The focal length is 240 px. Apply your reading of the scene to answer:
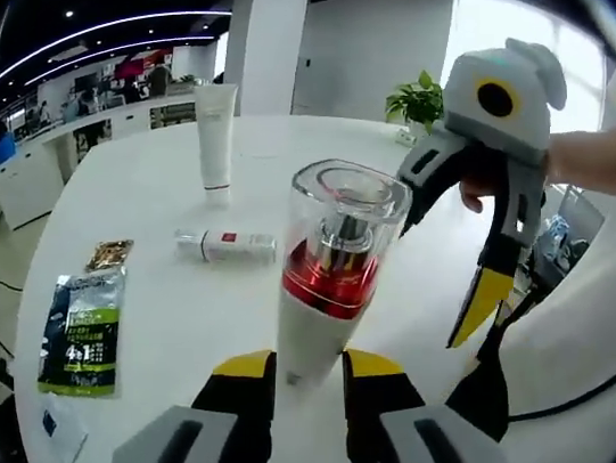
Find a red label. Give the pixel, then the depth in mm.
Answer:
(229, 237), 260 mm

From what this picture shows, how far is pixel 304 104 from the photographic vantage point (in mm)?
3328

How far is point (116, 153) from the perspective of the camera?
0.560 m

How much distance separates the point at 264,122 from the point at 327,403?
1.015 metres

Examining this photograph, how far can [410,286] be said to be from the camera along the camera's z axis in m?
0.270

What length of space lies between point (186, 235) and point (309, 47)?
3797mm

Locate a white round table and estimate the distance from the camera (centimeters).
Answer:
(158,181), 41.2 centimeters

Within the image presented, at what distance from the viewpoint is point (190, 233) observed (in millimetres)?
262

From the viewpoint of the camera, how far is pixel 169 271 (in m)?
0.237

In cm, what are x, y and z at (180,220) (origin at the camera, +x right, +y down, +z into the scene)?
(-18.6, -1.7, 31.6)

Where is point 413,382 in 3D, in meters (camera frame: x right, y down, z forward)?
(0.096, 0.134, 0.169)

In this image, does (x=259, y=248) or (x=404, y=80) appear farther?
(x=404, y=80)

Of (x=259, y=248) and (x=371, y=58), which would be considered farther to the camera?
(x=371, y=58)

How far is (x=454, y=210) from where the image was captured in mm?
485

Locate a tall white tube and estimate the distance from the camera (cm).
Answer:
[215,136], 30.2 cm

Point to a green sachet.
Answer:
[82,332]

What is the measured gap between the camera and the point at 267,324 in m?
0.207

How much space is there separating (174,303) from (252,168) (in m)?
0.360

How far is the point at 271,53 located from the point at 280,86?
0.450 metres

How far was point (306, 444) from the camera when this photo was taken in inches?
4.82

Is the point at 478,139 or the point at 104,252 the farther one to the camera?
the point at 104,252
